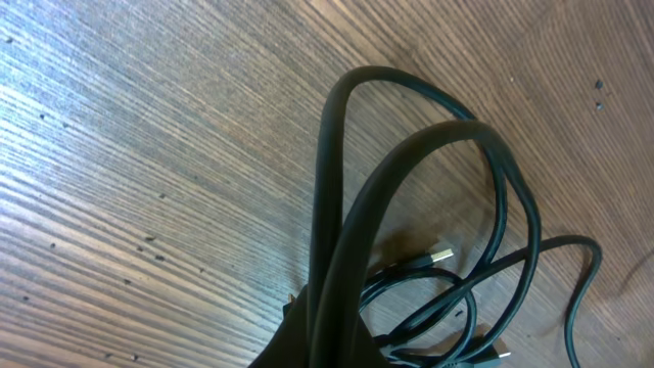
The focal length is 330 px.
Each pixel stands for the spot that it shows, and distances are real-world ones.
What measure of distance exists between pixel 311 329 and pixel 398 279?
0.14 m

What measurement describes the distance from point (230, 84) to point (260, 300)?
0.12 m

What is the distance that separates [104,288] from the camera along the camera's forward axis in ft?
0.54

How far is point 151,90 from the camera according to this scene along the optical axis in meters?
0.13

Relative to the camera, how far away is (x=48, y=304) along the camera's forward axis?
163mm

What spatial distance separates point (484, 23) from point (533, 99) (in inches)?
2.01

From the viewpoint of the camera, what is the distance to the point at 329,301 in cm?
6.3

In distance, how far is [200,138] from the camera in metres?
0.14

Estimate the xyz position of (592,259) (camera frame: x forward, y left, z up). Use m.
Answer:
(0.241, -0.194, -0.055)

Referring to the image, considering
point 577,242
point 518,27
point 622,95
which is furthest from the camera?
point 577,242

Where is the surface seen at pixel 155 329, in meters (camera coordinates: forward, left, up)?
(0.186, 0.097, -0.082)

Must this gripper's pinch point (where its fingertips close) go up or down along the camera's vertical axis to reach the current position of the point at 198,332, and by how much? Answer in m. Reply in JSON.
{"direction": "down", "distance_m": 0.053}

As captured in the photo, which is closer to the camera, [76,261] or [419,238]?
[76,261]

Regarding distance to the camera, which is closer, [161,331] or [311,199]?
[311,199]

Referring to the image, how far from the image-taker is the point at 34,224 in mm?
142

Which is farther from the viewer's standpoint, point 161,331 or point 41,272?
point 161,331

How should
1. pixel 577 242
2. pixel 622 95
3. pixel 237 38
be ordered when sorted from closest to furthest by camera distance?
pixel 237 38 < pixel 622 95 < pixel 577 242

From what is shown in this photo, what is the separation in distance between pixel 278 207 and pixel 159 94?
7.1 cm

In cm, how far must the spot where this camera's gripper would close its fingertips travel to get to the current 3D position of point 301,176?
7.4

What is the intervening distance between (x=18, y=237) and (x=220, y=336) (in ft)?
0.37

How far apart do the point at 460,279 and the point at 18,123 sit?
23.5cm

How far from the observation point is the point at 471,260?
0.21 metres

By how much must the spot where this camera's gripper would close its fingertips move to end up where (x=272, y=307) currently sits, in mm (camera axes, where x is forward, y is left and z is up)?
(101, 32, -39)

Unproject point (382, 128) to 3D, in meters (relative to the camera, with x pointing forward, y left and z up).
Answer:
(0.155, -0.026, 0.026)

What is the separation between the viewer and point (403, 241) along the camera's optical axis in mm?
192

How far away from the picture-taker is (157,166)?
141 mm

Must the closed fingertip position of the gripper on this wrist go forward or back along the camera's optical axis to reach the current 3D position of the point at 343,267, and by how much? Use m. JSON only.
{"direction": "back", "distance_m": 0.029}
